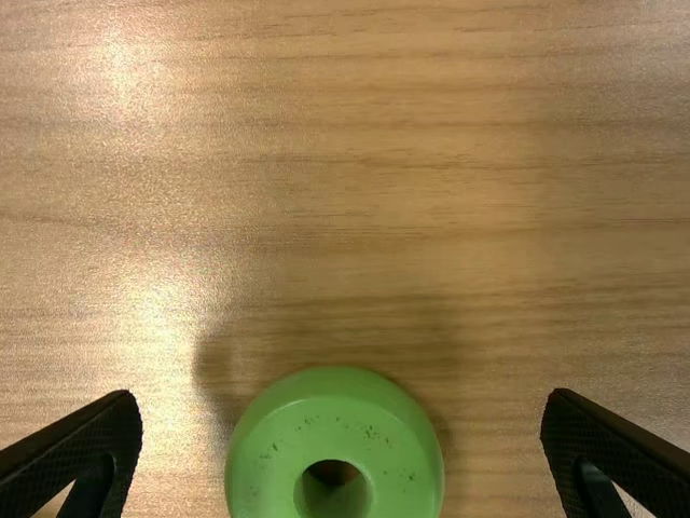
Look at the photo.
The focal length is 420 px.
Please tell me the depth of point (x=160, y=180) as seen from the camera. [cm]
=> 11.2 cm
How far from the camera would you say point (x=539, y=207) is? [cm]
=> 10.8 cm
I want to know how far point (x=31, y=166) is from the camera. [cm]
=> 11.3 cm
Compute the depth of point (x=83, y=94) in camera coordinates. [cm]
=> 11.1 cm
Between point (x=83, y=94) and point (x=285, y=50), what's the distance? [cm]
=> 5.5 cm
